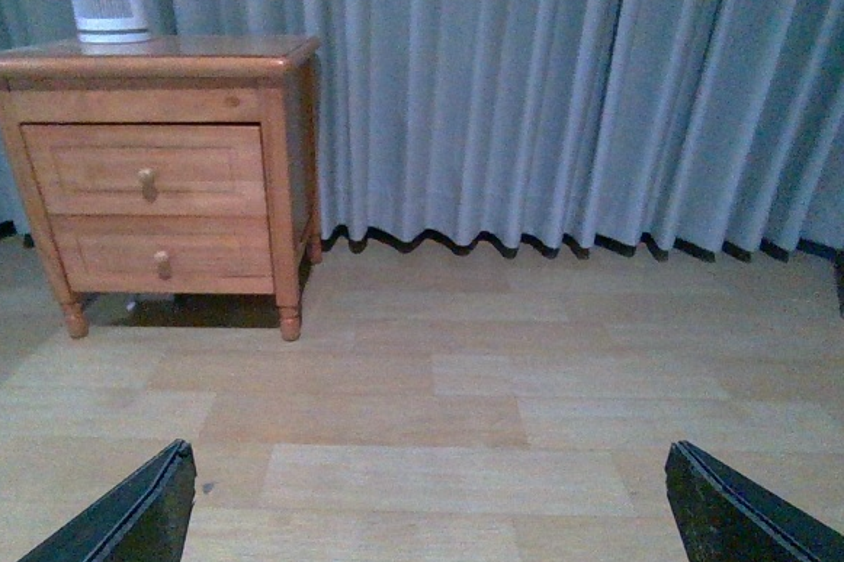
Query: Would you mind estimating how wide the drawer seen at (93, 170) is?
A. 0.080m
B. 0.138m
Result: B
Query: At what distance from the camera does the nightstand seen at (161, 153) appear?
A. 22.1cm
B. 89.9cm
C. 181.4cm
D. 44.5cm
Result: B
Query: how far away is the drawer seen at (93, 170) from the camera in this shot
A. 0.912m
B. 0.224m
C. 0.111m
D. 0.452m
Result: A
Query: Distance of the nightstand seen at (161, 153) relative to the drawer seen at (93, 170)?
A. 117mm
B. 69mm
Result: A
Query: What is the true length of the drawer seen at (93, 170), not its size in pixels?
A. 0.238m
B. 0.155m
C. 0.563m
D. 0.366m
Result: D
